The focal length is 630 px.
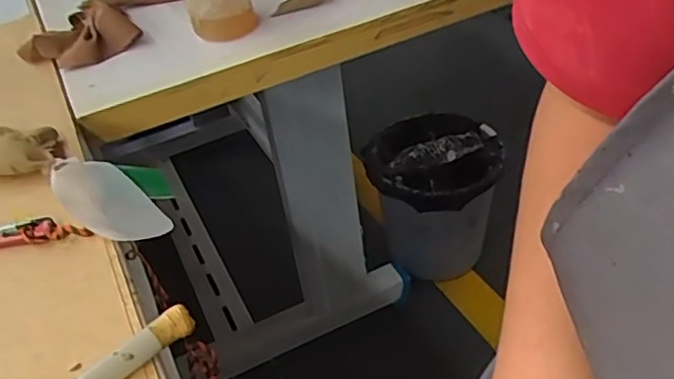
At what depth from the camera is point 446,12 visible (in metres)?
0.687

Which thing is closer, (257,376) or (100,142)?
(100,142)

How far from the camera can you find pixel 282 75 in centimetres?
63.0

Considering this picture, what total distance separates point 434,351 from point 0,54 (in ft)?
3.046

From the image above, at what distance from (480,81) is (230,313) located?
2.188 ft

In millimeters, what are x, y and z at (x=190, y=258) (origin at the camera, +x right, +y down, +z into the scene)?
(-307, 145, 1334)

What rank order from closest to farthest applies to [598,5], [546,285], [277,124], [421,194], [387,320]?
[598,5] → [546,285] → [277,124] → [421,194] → [387,320]

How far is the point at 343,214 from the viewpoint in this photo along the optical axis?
43.86 inches

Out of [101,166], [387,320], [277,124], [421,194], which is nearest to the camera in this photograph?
[101,166]

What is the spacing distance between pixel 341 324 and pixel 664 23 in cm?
104.8

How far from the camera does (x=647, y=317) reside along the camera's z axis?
169 millimetres

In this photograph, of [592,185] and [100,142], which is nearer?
[592,185]

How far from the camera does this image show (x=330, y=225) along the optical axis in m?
1.117

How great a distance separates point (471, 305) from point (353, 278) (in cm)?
25.3

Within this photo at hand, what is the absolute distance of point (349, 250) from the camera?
115.9cm

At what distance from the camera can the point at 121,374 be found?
34.3 centimetres

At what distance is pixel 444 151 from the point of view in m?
1.208

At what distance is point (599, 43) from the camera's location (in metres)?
0.251

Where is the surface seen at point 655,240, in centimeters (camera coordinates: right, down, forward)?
(8.5, 1.4, 17.0)

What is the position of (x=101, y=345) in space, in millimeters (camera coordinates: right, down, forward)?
(-137, 91, 368)

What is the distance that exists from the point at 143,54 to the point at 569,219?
20.89 inches

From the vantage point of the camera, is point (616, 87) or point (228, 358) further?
point (228, 358)

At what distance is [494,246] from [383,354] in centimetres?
30.5
